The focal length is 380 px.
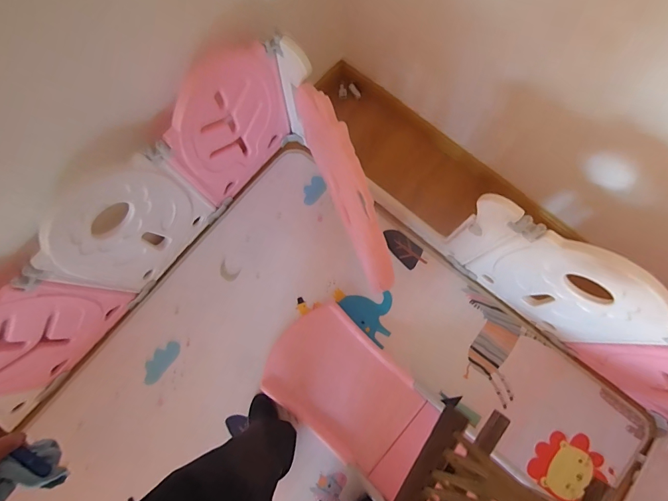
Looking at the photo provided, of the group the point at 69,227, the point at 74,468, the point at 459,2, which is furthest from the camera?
the point at 74,468

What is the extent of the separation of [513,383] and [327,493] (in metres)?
0.690

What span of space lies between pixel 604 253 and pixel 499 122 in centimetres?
56.7

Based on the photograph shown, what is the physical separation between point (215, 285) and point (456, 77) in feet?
3.412

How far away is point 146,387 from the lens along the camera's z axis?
1.238 meters

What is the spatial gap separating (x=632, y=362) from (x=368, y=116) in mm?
1124

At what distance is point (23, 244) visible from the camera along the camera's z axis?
2.509 feet

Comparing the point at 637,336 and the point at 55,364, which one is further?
the point at 55,364

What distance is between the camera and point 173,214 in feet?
3.712

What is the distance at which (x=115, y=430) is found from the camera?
1.211 m

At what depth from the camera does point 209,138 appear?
1019 mm

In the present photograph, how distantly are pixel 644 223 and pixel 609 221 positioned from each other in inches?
3.39

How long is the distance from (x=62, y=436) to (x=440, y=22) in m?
1.715

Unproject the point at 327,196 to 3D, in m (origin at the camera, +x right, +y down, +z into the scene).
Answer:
(-0.024, -0.196, 1.365)

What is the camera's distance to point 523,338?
4.072 feet

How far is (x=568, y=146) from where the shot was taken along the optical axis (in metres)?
1.084

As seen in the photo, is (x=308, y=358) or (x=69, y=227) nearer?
(x=69, y=227)

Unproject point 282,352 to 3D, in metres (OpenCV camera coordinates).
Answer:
(-0.173, 0.339, 1.265)

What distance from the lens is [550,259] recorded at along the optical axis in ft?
2.888

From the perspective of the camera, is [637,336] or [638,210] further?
[638,210]

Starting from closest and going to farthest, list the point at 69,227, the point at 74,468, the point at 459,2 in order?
the point at 69,227 < the point at 459,2 < the point at 74,468

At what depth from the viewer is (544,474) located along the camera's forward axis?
1.157 meters

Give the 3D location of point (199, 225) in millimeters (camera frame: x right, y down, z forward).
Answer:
(-462, -84, 1305)
